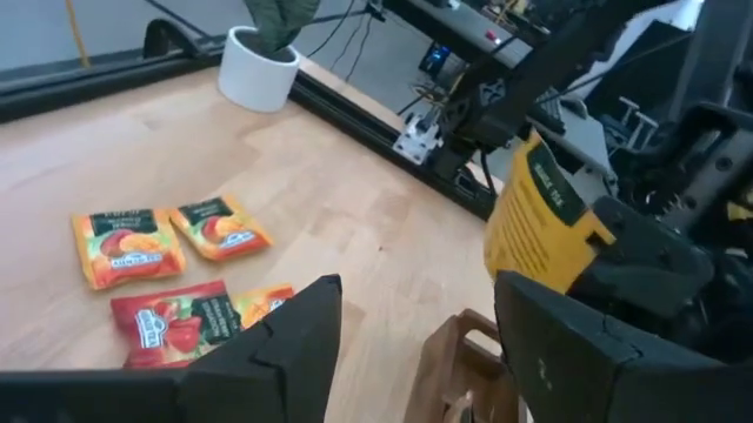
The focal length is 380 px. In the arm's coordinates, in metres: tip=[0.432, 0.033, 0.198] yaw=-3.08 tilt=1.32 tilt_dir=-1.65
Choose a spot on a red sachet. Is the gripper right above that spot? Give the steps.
Red sachet: at (177, 322)
Going straight down, the gripper lands: below the picture
Offset right in the picture ≈ -0.070 m
Offset up in the picture ≈ 0.086 m
Picture right, in the arm's axes = (cos(yaw), sin(yaw)) = (cos(-3.08), sin(-3.08)) = (-0.998, -0.062)
Picture up, in the arm's axes = (-sin(yaw), cos(yaw)) = (0.062, -0.998)
Move = offset right × picture right + offset up × picture up = -0.070 × (-0.998, -0.062) + 0.086 × (0.062, -0.998) = (0.075, -0.081) m
Target = tip + move = (0.432, 0.033) + (0.075, -0.081) = (0.507, -0.048) m
Length of the move = √(0.075² + (-0.081)²) = 0.110 m
Lined up (within 0.02 m)? 0.110 ≥ 0.02, so no
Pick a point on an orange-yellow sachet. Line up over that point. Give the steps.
Orange-yellow sachet: at (126, 240)
Going straight down, the gripper lands: below the picture
Offset right in the picture ≈ -0.131 m
Offset up in the picture ≈ 0.144 m
Picture right, in the arm's axes = (cos(yaw), sin(yaw)) = (cos(-3.08), sin(-3.08)) = (-0.998, -0.062)
Picture up, in the arm's axes = (-sin(yaw), cos(yaw)) = (0.062, -0.998)
Move = offset right × picture right + offset up × picture up = -0.131 × (-0.998, -0.062) + 0.144 × (0.062, -0.998) = (0.140, -0.136) m
Target = tip + move = (0.432, 0.033) + (0.140, -0.136) = (0.572, -0.103) m
Length of the move = √(0.140² + (-0.136)²) = 0.195 m
Lined up before the move (within 0.02 m)? 0.195 ≥ 0.02, so no
